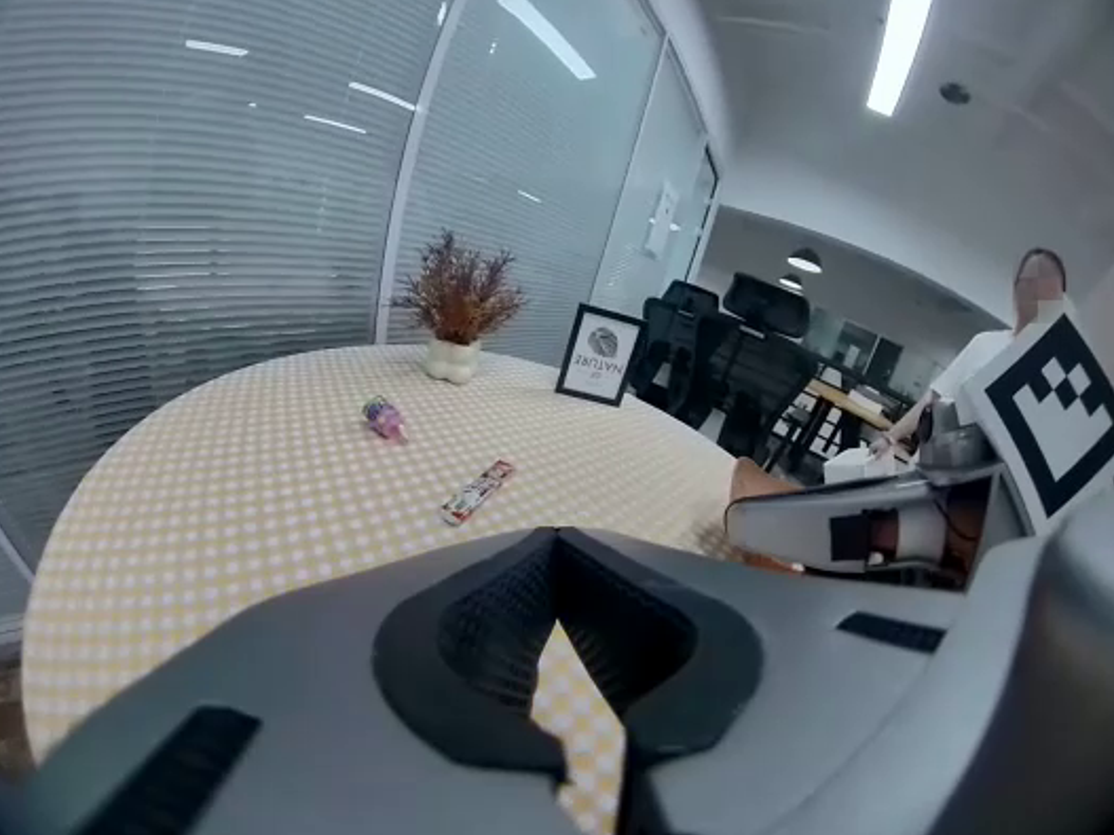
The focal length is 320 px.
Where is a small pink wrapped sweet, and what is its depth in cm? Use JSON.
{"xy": [381, 417], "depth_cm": 38.3}
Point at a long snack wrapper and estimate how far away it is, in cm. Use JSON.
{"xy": [476, 493], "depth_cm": 33.8}
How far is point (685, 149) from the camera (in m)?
1.82
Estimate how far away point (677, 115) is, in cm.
155.1
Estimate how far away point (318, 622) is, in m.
0.05
